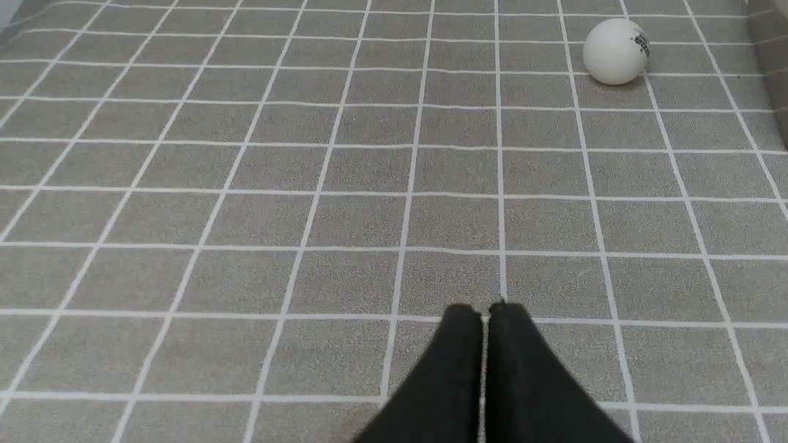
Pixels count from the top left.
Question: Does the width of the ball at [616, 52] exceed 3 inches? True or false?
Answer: False.

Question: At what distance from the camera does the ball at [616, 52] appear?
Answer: Approx. 16.2 inches.

